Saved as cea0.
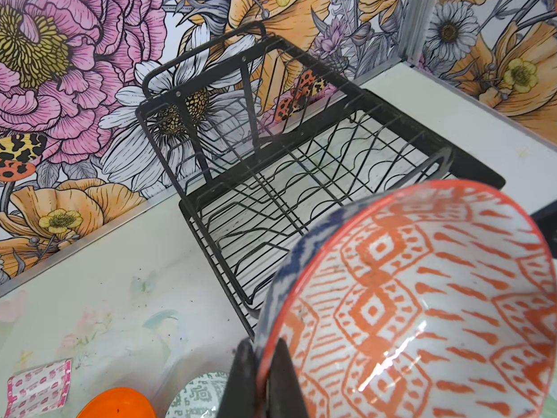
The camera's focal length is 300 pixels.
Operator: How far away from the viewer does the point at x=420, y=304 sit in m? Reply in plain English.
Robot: Looks like 0.14 m.
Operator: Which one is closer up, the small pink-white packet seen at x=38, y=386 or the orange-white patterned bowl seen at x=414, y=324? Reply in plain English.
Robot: It looks like the orange-white patterned bowl is nearer.
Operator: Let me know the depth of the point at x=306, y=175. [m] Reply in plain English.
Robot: Depth: 0.53 m.
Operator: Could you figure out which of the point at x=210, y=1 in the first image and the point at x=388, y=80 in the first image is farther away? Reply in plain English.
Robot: That would be the point at x=388, y=80 in the first image.
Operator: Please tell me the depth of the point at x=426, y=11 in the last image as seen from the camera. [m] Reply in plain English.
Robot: Estimated at 0.66 m.
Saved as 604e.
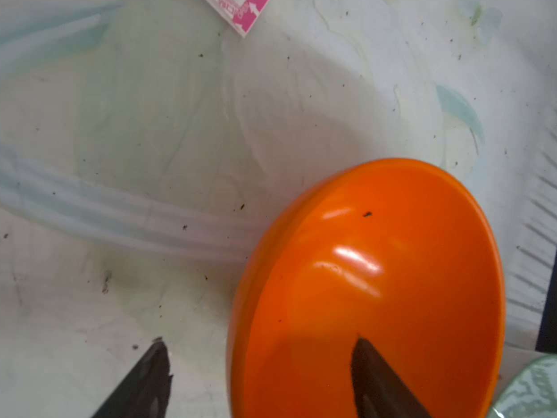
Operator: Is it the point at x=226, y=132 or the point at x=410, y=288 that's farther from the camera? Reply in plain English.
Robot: The point at x=410, y=288, it's more distant.
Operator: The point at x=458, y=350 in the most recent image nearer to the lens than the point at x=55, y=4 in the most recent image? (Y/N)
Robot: N
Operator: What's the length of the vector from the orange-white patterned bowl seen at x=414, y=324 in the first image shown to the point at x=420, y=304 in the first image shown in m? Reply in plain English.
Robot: Around 0.01 m.
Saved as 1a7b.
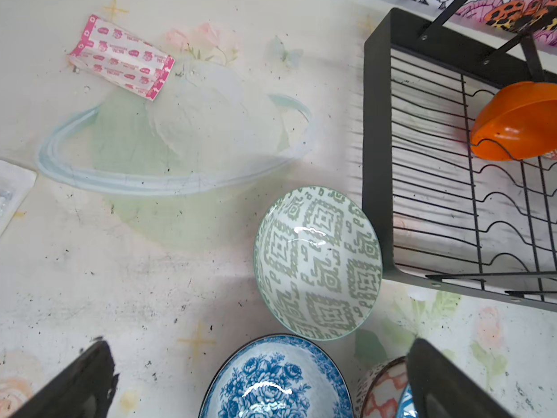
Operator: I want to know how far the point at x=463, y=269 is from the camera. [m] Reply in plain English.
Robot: Roughly 0.38 m from the viewpoint.
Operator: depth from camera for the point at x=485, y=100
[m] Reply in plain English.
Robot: The camera is 0.43 m from the point at x=485, y=100.
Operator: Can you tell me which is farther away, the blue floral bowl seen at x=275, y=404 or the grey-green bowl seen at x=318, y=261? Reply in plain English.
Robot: I'd go with the grey-green bowl.
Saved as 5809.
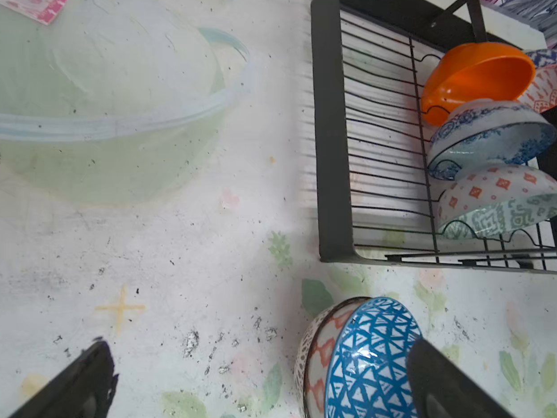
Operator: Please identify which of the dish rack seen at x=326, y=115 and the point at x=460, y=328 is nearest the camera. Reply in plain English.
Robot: The dish rack seen at x=326, y=115 is nearer the lens.
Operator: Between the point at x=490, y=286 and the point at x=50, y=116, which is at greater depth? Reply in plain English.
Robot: That would be the point at x=490, y=286.
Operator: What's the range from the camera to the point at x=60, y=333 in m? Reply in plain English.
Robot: It's 0.20 m away.
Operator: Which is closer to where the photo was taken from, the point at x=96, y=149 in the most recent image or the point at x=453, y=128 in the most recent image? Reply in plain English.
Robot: The point at x=96, y=149 in the most recent image is the nearer one.
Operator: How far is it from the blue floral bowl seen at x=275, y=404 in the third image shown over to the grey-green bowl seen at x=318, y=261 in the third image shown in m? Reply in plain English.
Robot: Straight line: 0.12 m.
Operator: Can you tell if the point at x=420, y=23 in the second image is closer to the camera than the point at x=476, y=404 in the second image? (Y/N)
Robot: N
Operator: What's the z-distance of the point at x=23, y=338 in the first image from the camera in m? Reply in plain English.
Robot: I'd estimate 0.46 m.
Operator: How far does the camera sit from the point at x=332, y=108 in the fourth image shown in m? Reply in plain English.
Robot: Around 0.28 m.
